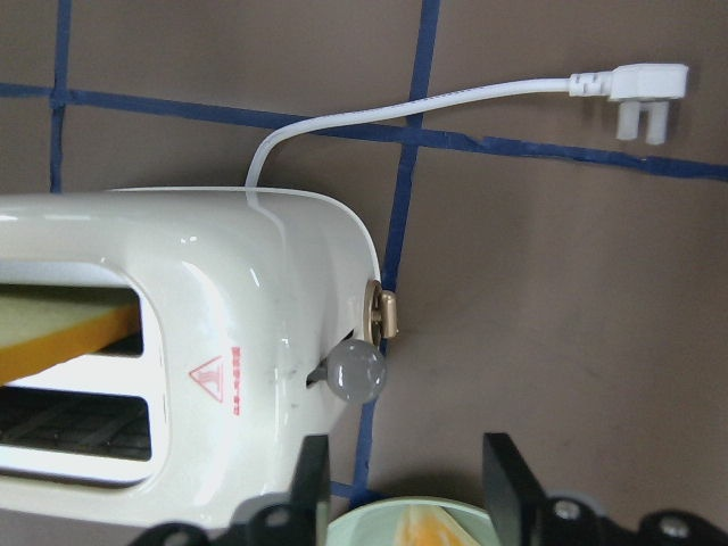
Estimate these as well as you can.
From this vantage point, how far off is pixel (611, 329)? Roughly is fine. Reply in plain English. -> Pixel (611, 329) appears at a camera distance of 12 inches.
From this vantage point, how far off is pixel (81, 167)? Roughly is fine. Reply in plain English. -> Pixel (81, 167) appears at a camera distance of 14 inches.
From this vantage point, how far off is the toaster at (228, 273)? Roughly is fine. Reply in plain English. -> The toaster at (228, 273) appears at a camera distance of 7 inches.
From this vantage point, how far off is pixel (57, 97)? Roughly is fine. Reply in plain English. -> Pixel (57, 97) appears at a camera distance of 14 inches.
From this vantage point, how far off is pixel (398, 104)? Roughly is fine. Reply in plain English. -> Pixel (398, 104) appears at a camera distance of 12 inches.
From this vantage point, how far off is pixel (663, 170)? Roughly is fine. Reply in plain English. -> Pixel (663, 170) appears at a camera distance of 11 inches.
